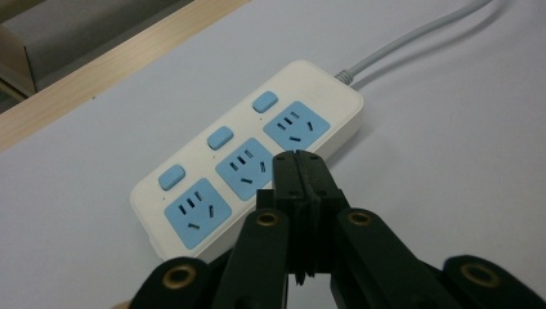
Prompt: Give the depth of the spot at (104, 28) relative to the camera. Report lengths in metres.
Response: 1.660

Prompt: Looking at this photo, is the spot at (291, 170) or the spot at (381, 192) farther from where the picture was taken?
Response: spot at (381, 192)

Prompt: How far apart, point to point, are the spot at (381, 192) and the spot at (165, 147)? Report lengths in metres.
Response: 0.178

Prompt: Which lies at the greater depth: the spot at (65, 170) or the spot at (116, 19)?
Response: spot at (116, 19)

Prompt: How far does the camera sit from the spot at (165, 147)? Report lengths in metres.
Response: 0.242

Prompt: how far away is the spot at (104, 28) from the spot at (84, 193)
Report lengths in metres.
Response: 1.837

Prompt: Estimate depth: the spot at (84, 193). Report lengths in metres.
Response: 0.233

